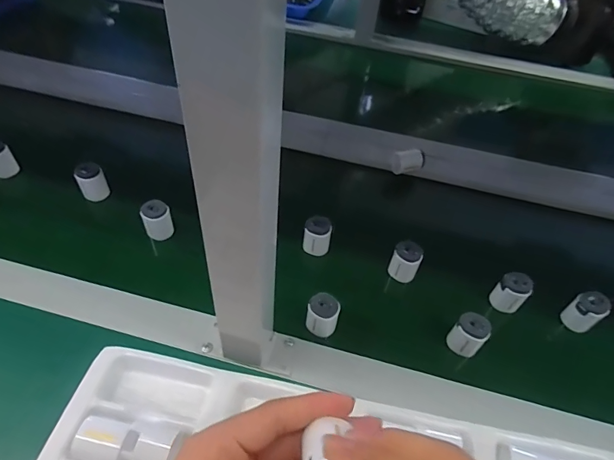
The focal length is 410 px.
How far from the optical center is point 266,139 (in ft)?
0.712

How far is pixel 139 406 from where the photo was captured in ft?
1.098

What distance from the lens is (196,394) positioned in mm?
347

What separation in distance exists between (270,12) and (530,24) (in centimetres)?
82.5

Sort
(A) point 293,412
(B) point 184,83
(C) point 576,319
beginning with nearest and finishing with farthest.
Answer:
(B) point 184,83, (A) point 293,412, (C) point 576,319

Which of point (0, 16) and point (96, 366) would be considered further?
point (0, 16)

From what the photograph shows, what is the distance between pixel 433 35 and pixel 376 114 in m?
0.218

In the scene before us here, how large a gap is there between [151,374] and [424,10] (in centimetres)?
94.1

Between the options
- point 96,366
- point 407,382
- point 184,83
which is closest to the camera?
point 184,83

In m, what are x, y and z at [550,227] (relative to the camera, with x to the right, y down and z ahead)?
(0.377, -0.005, 0.629)

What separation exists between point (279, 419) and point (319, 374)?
0.282 metres

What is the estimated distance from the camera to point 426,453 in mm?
175

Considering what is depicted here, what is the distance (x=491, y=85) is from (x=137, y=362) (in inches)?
34.67

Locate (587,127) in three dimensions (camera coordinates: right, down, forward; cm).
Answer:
(71.1, -26.2, 103.3)

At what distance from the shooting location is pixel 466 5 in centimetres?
79.2

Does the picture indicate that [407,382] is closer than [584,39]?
Yes

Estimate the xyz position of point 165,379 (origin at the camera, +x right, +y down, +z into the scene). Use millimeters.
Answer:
(-122, 129, 351)

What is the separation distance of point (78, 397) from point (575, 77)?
38.29 inches

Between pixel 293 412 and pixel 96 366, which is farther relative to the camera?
pixel 96 366

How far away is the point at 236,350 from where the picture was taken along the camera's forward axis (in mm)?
359

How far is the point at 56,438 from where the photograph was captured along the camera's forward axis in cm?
30.9

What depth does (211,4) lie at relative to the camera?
158mm

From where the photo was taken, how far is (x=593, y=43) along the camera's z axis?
2.619ft
